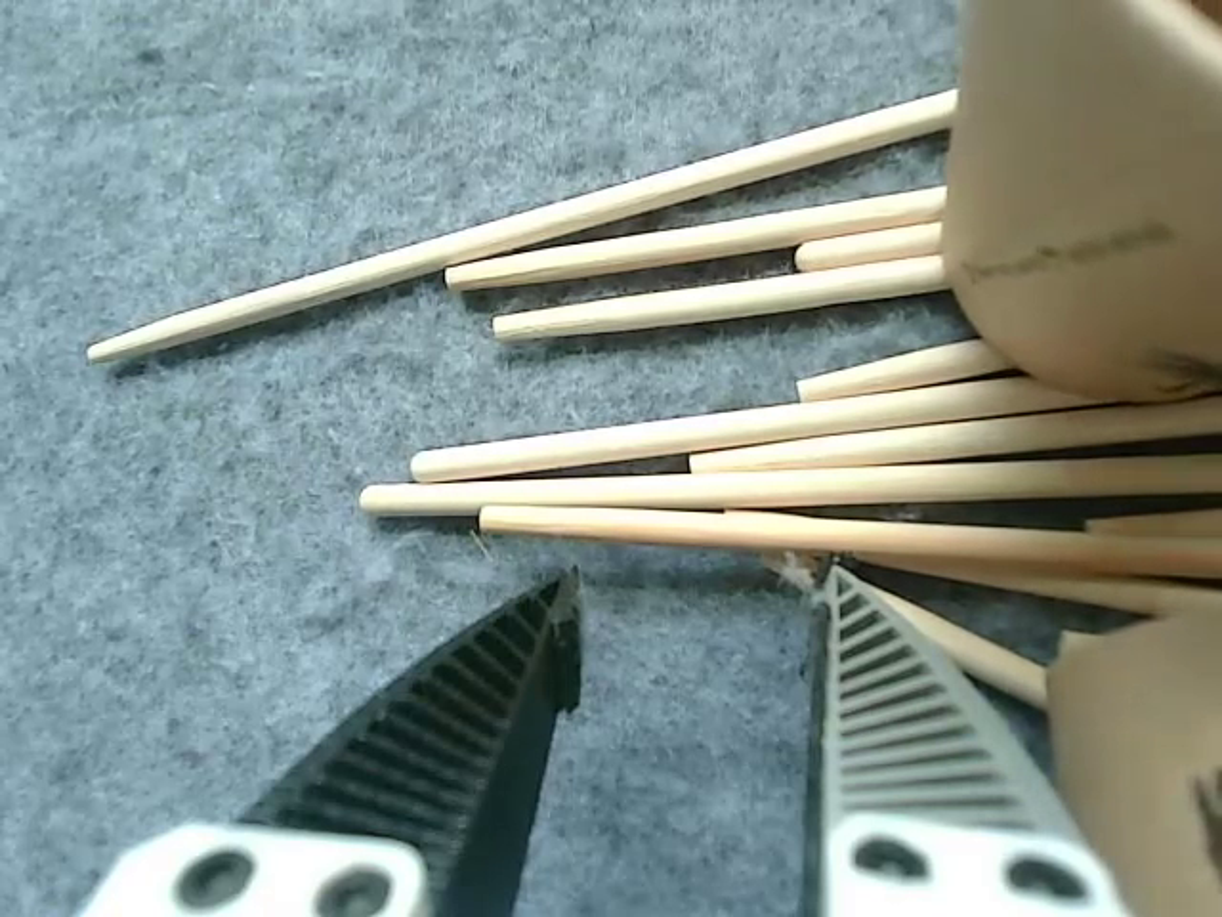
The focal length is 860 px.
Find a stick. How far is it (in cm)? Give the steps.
Position in the image: (995, 396)
Opposite edges: (411, 467), (1052, 391)
Apparent size = sqrt((1052 - 411)^2 + (467 - 391)^2) = 645 px
True size: about 10.3 cm
Distance from the camera = focal length * true size / apparent size = 860 * 10.3 / 645 = 13.7 cm
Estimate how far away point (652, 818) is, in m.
0.137
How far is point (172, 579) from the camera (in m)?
0.162
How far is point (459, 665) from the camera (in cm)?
10.4
